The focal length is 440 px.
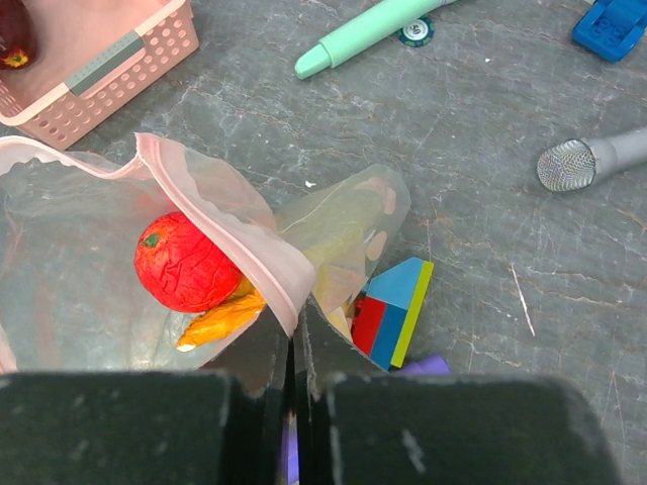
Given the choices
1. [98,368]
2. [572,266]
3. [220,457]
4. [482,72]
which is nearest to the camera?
[220,457]

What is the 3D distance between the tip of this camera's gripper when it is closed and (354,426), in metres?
0.117

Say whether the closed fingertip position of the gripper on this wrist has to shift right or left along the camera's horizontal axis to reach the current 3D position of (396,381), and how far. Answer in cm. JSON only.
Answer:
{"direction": "right", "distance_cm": 1.6}

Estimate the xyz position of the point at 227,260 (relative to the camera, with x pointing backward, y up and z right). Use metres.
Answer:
(-0.280, -0.011, -0.062)

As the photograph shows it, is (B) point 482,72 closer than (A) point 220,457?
No

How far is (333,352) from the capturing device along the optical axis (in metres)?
0.090

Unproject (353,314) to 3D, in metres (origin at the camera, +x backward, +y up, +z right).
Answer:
(-0.381, -0.063, 0.025)

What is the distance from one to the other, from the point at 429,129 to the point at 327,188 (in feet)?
0.405

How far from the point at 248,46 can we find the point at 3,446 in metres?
0.505

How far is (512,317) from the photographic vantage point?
41.6cm

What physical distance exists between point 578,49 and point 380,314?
1.171 feet

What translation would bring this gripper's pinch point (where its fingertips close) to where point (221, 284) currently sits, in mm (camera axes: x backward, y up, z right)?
(-130, -10, -55)

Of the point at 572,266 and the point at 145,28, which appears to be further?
the point at 572,266

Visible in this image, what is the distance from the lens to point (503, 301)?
0.419 m

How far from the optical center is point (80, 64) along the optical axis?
0.467 metres

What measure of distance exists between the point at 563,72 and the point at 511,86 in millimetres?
57

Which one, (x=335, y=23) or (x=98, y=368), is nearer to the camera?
(x=98, y=368)

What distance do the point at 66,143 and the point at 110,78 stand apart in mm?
86

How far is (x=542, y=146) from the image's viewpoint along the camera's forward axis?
452mm

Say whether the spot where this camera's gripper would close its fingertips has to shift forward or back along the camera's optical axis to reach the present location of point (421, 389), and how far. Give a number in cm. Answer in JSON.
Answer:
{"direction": "back", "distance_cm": 11.5}

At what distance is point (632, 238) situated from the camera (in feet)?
1.418

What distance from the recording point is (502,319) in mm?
416

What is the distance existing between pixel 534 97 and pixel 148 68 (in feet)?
1.315

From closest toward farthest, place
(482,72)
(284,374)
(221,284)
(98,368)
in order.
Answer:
(284,374)
(221,284)
(98,368)
(482,72)

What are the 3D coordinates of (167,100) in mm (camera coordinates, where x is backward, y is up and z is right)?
(-462, 154, -169)

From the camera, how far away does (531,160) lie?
0.448 meters

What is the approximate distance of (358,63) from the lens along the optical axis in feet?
1.546
